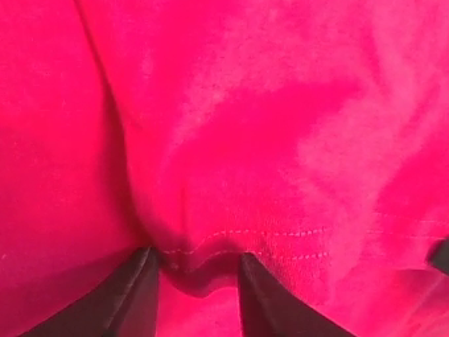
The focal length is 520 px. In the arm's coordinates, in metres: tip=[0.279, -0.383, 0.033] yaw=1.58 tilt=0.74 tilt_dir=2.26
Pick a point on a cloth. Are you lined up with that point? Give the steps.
Cloth: pixel (52, 74)
Where the gripper would land if lowered vertically: (193, 261)
Gap right in the picture ≈ -0.031 m
Gap up in the picture ≈ 0.055 m
Picture right, in the arm's axes = (cos(yaw), sin(yaw)) = (cos(1.58), sin(1.58)) = (-0.009, 1.000)
Picture up, in the arm's axes = (-sin(yaw), cos(yaw)) = (-1.000, -0.009)
Move = gap right × picture right + gap up × picture up = -0.031 × (-0.009, 1.000) + 0.055 × (-1.000, -0.009) = (-0.055, -0.031) m
Target = tip + move = (0.279, -0.383) + (-0.055, -0.031) = (0.224, -0.414) m
Distance to move = √((-0.055)² + (-0.031)²) = 0.063 m
Lined up (within 0.02 m)? 0.063 ≥ 0.02, so no
